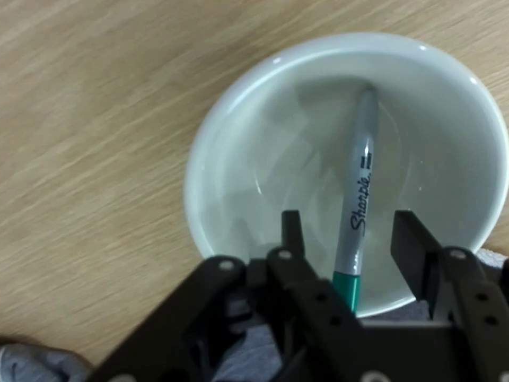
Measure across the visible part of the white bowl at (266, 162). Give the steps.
True span: about 12.5 cm
Edge pixels: (210, 111), (497, 219)
Apparent span = sqrt((497 - 210)^2 + (219 - 111)^2) = 307 px
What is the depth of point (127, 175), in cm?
21.4
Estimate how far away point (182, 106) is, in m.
0.20
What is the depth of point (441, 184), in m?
0.18
